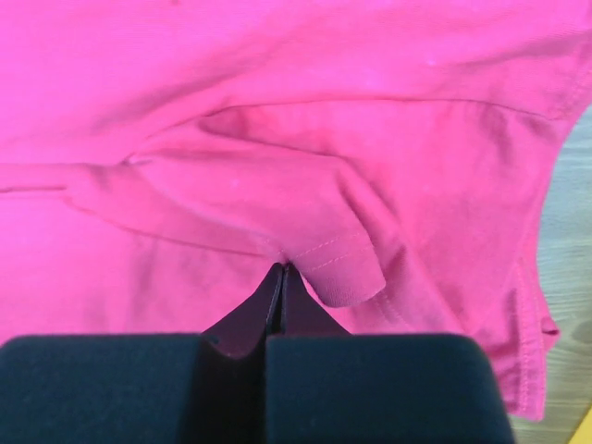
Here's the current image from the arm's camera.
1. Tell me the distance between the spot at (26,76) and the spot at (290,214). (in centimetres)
That's roughly 12.8 cm.
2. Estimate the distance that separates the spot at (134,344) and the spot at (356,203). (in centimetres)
approx 13.0 cm
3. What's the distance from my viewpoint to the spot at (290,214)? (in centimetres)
Around 14.8 cm.
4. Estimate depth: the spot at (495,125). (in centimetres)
Somewhere near 15.8 cm.
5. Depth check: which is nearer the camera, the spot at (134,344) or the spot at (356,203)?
Should be the spot at (134,344).
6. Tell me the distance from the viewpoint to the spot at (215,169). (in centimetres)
It's roughly 15.2 cm from the lens.
